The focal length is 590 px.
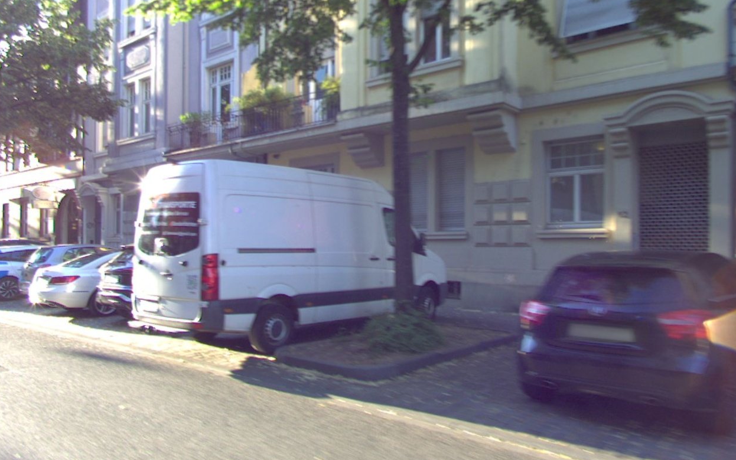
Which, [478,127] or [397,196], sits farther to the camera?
[478,127]

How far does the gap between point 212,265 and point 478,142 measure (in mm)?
7731

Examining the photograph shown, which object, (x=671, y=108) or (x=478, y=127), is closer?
(x=671, y=108)

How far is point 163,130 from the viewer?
2046cm

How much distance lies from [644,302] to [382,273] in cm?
542

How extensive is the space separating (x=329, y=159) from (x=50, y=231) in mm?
18968

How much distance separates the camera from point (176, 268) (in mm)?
7573

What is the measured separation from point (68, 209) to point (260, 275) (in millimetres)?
25128

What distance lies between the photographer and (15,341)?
9.56 m

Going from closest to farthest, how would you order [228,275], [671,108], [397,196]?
[228,275]
[397,196]
[671,108]

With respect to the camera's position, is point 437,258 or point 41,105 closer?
point 437,258

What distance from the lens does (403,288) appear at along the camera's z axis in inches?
407

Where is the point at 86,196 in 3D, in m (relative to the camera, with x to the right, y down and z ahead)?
(-12.22, -1.42, 25.50)

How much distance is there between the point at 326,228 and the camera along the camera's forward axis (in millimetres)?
8898

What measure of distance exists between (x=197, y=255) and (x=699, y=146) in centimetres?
891

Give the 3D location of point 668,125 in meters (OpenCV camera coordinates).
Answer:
(5.38, -1.82, 10.59)

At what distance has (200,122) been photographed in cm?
2019

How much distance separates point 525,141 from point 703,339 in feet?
27.6

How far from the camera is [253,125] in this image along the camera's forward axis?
696 inches

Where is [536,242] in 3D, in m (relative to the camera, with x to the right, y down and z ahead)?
(3.50, 0.27, 12.30)

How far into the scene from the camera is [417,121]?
43.8 ft

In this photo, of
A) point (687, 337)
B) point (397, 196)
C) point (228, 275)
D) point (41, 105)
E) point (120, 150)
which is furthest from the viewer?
point (120, 150)

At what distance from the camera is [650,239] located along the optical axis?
11204mm
